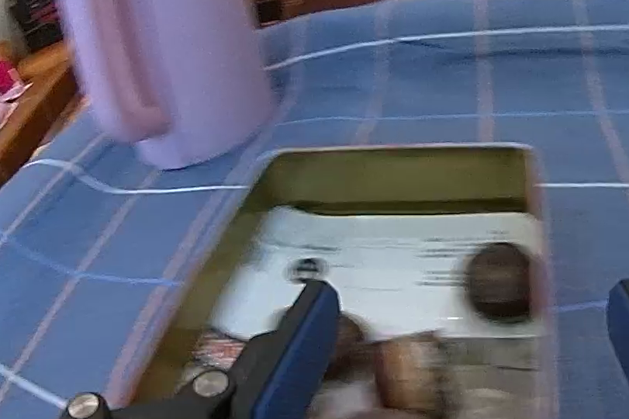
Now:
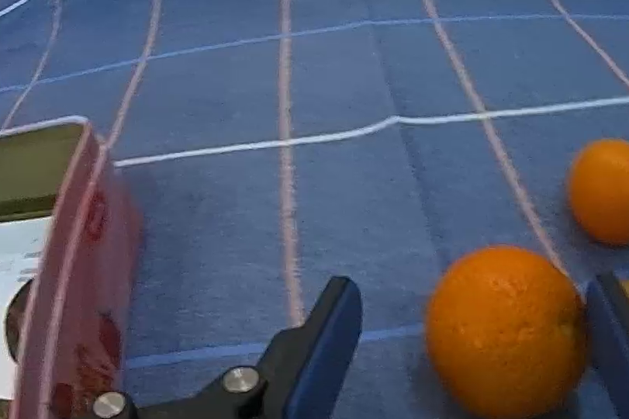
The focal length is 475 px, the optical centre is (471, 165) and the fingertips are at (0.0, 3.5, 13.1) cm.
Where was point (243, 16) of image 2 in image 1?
[557, 93]
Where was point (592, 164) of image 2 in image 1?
out of view
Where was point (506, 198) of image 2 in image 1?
out of view
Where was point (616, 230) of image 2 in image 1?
out of view
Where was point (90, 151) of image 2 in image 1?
[540, 169]
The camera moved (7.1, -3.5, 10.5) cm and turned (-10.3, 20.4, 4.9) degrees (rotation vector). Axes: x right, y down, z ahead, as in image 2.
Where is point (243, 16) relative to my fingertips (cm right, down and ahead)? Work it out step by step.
Same point in image 1: (557, 93)
Lens distortion: too large to triangulate
Estimated depth ≈ 25.2 cm
Right of the camera ≈ -13.7 cm
Down from the camera ≈ -9.0 cm
Offset = (right, down, depth) − fingertips = (-13.7, -9.0, 25.2) − (0.0, 3.5, 13.1) = (-13.7, -12.5, 12.1) cm
Would closing now pinch that exact spot? no
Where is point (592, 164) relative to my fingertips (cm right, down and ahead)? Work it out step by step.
Same point in image 1: out of view, so can't triangulate
Estimated depth ≈ 16.2 cm
Right of the camera = (x − centre x) × depth ÷ focal length = (592 − 471) × 16.2 ÷ 475 = 4.1 cm
Down from the camera = (y − centre y) × depth ÷ focal length = (164 − 165) × 16.2 ÷ 475 = 0.0 cm
Offset = (right, down, depth) − fingertips = (4.1, 0.0, 16.2) − (0.0, 3.5, 13.1) = (4.1, -3.5, 3.1) cm
Would closing now pinch that exact spot? no
